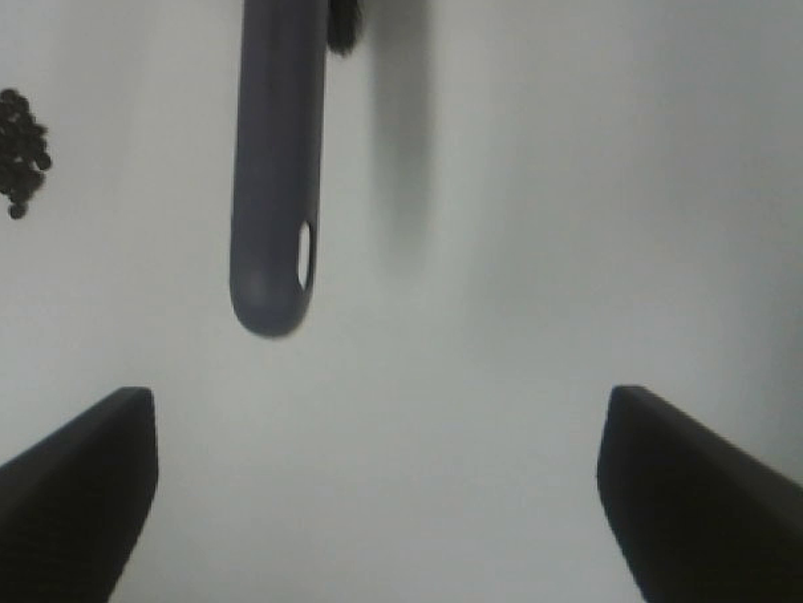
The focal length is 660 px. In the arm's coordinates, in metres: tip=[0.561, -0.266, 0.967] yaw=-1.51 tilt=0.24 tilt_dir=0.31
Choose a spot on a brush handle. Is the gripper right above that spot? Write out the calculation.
Brush handle: at (279, 194)
Where the gripper would land: (394, 264)
Gap right in the image ≈ -0.036 m
Gap up in the image ≈ 0.040 m
Image right, in the arm's axes = (cos(yaw), sin(yaw)) = (cos(-1.51), sin(-1.51)) = (0.061, -0.998)
Image up, in the arm's axes = (-sin(yaw), cos(yaw)) = (0.998, 0.061)
Move = gap right · image right + gap up · image up = -0.036 · (0.061, -0.998) + 0.040 · (0.998, 0.061) = (0.038, 0.038) m
New position = tip + move = (0.561, -0.266) + (0.038, 0.038) = (0.599, -0.228) m
Distance to move = √(0.038² + 0.038²) = 0.054 m
Lined up (within 0.02 m)? 0.054 ≥ 0.02, so no
